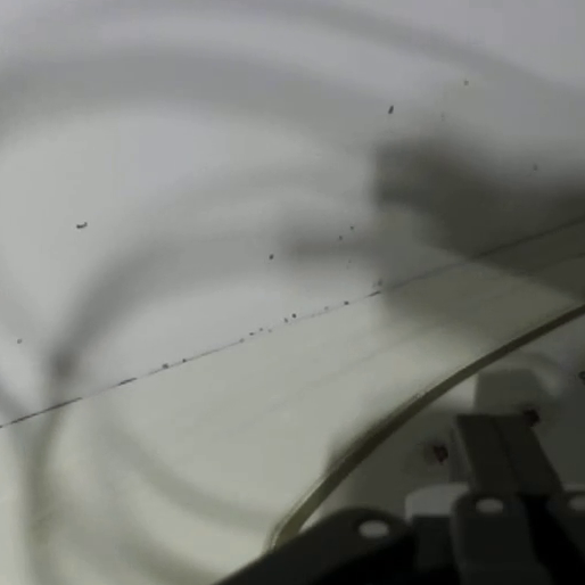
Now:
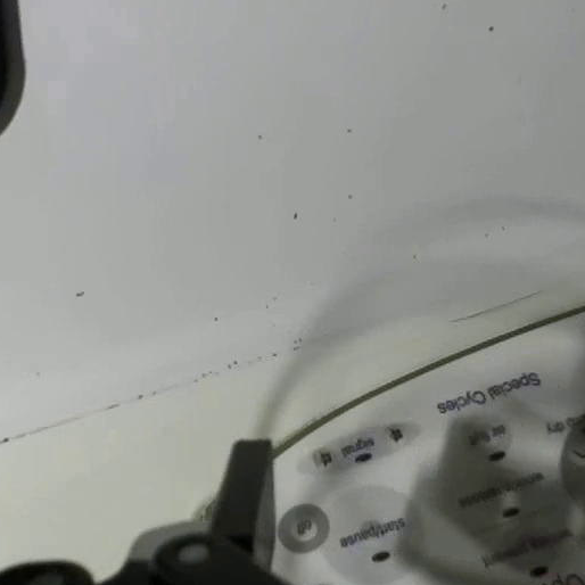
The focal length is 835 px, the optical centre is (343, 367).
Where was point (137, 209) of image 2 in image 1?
[171, 99]
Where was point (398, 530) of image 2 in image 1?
hidden
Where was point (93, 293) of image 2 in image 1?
[103, 225]
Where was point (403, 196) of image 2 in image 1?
[537, 83]
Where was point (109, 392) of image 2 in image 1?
[123, 363]
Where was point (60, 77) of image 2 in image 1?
out of view
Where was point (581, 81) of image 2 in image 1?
out of view
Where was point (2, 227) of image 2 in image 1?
out of view
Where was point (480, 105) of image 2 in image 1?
out of view
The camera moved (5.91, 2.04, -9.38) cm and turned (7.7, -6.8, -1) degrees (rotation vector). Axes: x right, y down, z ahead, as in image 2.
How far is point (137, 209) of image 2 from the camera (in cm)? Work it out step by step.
In image 1: (171, 99)
Lens distortion: small
Without the rotation = (171, 99) rotated by (-7.7, 6.8, 1) degrees = (280, 220)
Parallax in x = 280 - 137 = 143 px
Pixels from centre = 280 - 343 = -63 px
Depth = (focal length · move right - pixels from centre · move ahead) / parallax = (835 · 5.91 - (-63) · (-9.38)) / 143 = (4934.85 - 590.94) / 143 = 4343.91 / 143 = 30.4 cm
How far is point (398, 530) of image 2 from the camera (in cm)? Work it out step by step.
In image 1: hidden, so can't triangulate
Depth by eye ≈ 29.6 cm
